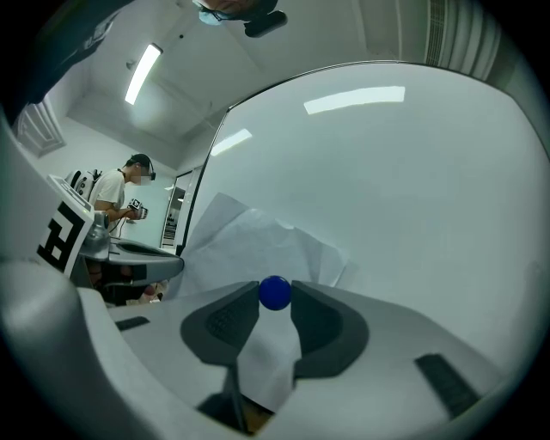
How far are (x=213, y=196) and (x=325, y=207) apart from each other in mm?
275

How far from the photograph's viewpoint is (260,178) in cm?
25.0

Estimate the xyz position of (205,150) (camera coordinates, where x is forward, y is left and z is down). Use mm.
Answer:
(2563, 1574, -1529)

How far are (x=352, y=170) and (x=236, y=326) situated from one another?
0.731 ft

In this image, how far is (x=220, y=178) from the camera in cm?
32.4

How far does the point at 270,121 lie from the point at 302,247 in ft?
1.033

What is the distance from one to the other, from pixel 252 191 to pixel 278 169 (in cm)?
6.6

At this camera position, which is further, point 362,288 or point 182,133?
point 182,133

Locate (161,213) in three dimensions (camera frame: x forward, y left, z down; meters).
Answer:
(2.965, 3.172, -0.116)

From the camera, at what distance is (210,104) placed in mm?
2037

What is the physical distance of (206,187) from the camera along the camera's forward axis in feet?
1.147

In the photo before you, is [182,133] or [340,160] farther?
[182,133]

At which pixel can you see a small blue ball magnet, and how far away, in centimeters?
(276, 294), 10.7 centimeters

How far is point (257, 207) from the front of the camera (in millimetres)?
234

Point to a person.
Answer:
(119, 193)

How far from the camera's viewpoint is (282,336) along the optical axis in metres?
0.147

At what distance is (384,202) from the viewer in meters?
0.137

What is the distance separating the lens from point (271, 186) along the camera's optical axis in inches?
9.08

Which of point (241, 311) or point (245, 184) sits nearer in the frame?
point (241, 311)
